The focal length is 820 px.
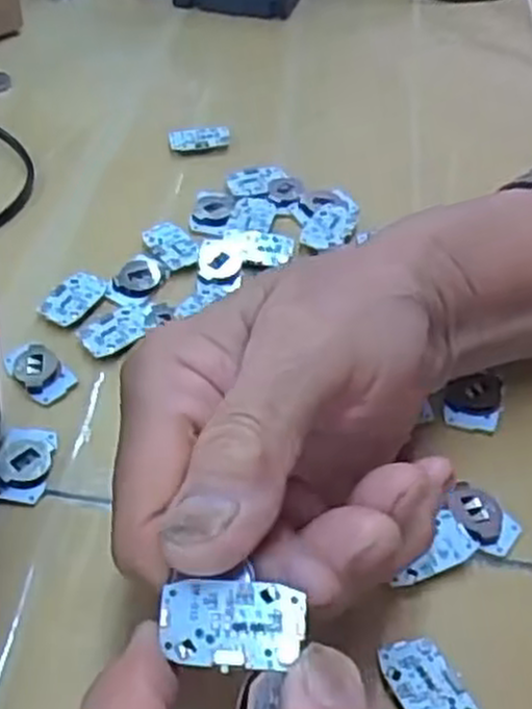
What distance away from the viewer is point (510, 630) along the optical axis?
0.25m

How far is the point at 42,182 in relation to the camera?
383 mm

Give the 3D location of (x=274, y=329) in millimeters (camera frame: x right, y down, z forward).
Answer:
(1, -6, 199)

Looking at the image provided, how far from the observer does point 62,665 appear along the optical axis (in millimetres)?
229

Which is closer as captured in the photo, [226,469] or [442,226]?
[226,469]

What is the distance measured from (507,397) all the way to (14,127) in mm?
267

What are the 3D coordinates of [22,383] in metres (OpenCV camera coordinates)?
(-0.090, 0.011, 0.293)

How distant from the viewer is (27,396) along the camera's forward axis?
0.952 feet

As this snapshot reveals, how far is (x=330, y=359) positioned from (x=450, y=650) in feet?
0.33

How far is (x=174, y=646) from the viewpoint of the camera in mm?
170

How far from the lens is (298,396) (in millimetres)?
193

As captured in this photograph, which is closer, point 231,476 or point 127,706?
point 127,706

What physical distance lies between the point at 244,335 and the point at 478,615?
114mm

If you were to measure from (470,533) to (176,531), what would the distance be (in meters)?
0.12

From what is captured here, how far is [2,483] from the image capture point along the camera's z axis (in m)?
0.26

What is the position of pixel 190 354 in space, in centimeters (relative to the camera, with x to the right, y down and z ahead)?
(-1.9, 0.0, 20.4)

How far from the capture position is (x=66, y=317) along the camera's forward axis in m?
0.32

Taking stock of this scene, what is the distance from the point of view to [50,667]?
0.23 m

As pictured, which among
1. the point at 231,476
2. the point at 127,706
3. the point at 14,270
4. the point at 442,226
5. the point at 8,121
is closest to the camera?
the point at 127,706

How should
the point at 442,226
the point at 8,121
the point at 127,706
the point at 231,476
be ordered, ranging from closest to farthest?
the point at 127,706, the point at 231,476, the point at 442,226, the point at 8,121

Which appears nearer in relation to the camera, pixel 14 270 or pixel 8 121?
pixel 14 270

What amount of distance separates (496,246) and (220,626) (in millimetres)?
153

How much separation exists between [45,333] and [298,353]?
0.15m
